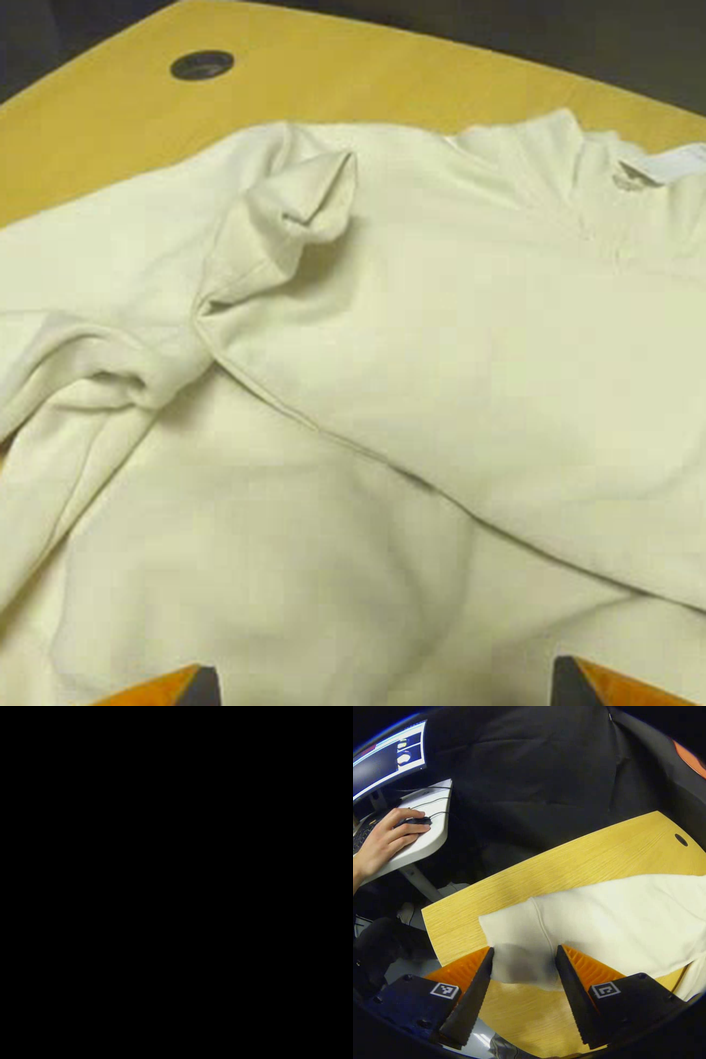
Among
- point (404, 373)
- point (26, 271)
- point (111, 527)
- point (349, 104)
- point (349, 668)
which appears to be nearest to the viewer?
point (349, 668)

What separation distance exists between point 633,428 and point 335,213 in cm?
19.0

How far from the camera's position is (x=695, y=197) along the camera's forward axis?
1.375ft

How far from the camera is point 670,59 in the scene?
1.542 ft

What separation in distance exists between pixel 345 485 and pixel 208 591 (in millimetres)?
73

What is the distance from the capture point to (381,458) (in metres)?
0.295

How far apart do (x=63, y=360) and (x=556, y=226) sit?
0.950 feet

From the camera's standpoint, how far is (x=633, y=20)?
458mm

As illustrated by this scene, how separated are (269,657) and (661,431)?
0.206 metres

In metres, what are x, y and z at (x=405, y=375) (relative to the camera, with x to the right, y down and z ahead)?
(0.025, 0.012, 0.328)

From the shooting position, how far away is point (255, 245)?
0.326m

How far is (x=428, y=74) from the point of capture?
535 mm

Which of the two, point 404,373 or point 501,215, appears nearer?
point 404,373

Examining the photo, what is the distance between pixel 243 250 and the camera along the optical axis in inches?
12.83

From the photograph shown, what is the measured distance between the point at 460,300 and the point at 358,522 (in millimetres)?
155

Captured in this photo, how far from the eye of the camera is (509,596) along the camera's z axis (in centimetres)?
25.3

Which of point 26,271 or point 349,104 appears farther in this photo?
point 349,104

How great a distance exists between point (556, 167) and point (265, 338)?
24.7cm

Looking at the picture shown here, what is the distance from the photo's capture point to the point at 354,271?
14.75 inches

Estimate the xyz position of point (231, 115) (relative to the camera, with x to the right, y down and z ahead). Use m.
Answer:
(-0.096, -0.208, 0.503)

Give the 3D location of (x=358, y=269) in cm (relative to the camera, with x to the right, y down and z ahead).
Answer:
(0.3, -5.2, 37.6)

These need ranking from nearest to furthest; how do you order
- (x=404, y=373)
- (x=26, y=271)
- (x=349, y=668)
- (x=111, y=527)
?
(x=349, y=668) < (x=111, y=527) < (x=404, y=373) < (x=26, y=271)
